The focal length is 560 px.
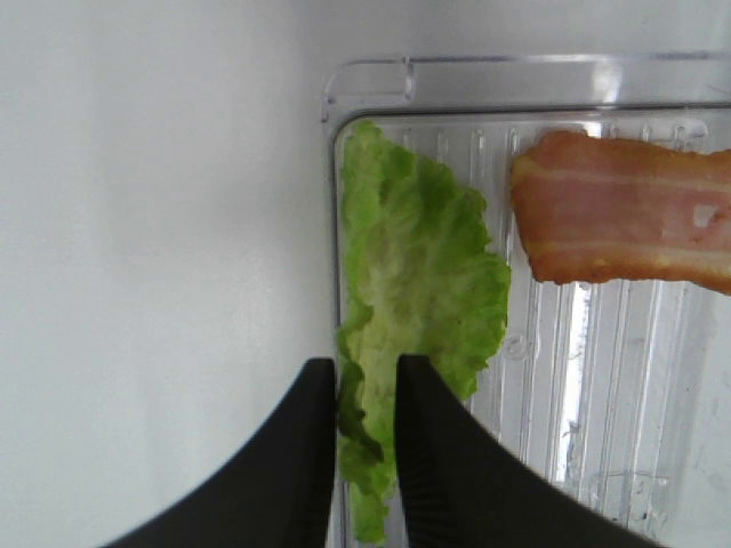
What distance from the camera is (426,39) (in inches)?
6.88

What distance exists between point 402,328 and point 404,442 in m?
0.082

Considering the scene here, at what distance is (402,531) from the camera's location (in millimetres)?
221

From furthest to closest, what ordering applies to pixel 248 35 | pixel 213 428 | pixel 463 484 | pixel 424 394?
pixel 213 428
pixel 248 35
pixel 424 394
pixel 463 484

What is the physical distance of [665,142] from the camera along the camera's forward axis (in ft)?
0.615

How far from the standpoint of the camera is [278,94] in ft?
0.576

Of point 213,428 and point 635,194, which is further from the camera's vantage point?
point 213,428

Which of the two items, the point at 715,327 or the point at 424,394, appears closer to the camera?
the point at 424,394

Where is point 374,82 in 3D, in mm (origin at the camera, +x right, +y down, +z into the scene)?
(3, -52, 176)

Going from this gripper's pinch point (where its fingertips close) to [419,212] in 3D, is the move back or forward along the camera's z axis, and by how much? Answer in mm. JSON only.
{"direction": "forward", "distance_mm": 59}

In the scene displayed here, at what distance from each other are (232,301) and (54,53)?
9.2 centimetres

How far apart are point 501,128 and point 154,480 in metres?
0.174

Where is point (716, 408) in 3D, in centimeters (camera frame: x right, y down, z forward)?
(13.8, 6.2, 22.1)

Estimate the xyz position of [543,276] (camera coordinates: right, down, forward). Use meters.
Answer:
(0.060, 0.009, 0.188)

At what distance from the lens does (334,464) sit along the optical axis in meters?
0.109

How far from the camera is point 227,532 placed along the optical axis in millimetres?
61

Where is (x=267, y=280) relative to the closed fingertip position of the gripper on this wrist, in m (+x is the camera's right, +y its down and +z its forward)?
(-0.032, -0.021, 0.071)

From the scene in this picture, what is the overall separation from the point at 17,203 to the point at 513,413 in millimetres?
185

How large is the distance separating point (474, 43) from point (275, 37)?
0.061 metres

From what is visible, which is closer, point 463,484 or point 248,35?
point 463,484

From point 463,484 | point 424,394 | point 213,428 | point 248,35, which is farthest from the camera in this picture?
point 213,428

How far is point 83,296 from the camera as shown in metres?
0.187

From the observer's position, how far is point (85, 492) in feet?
0.675

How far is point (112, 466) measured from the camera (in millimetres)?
204

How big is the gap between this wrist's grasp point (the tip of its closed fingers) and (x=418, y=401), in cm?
2.8

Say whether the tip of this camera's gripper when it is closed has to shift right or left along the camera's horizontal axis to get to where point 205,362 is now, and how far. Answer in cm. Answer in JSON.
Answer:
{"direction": "left", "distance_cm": 5.5}
